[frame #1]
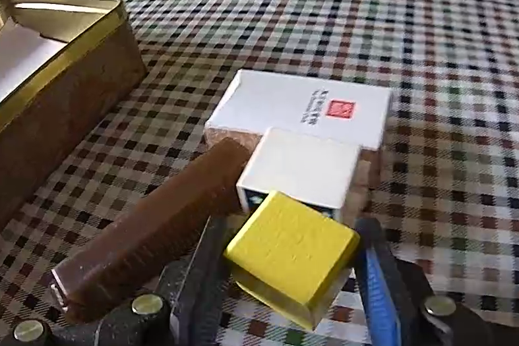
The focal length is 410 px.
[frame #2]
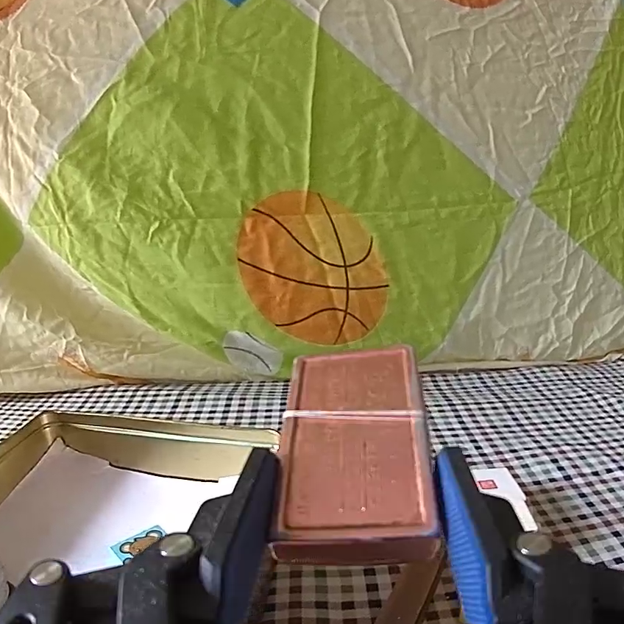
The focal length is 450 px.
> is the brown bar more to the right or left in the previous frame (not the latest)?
left
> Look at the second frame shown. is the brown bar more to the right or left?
right
